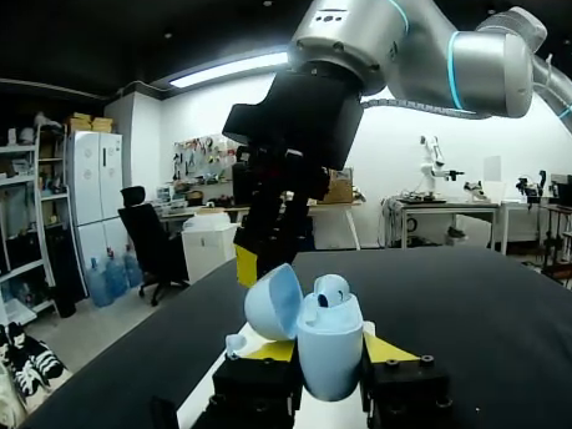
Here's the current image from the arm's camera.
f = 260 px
The camera sees the spot at pixel (x=264, y=363) at a depth of 0.082 meters.
As for the spot at pixel (x=343, y=104) and the spot at pixel (x=229, y=289), the farther away is the spot at pixel (x=229, y=289).
Looking through the camera, the spot at pixel (x=110, y=236) is about 2.778 meters away.
The depth of the spot at pixel (x=151, y=387) is 0.198 meters.
